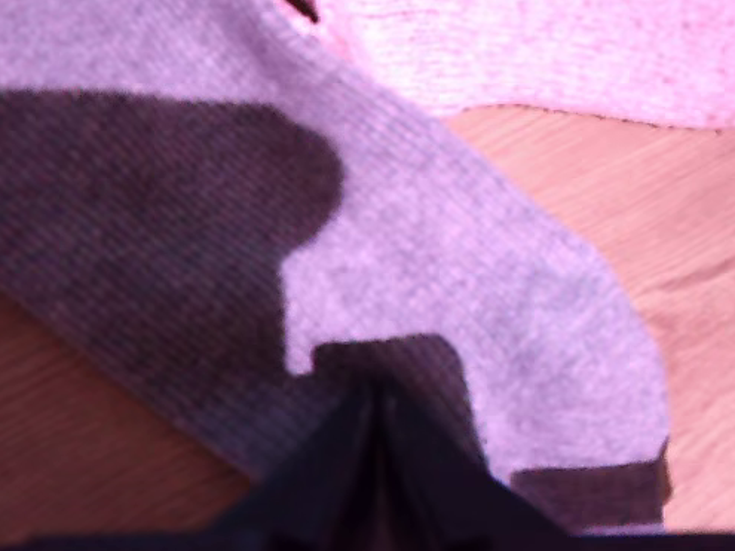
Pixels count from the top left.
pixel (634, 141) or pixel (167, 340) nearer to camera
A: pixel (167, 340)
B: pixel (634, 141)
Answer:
A
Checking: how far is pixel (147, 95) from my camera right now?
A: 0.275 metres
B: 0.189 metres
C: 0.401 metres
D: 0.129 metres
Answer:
D
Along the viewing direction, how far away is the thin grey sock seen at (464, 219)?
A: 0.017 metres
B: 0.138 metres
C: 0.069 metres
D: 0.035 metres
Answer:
B
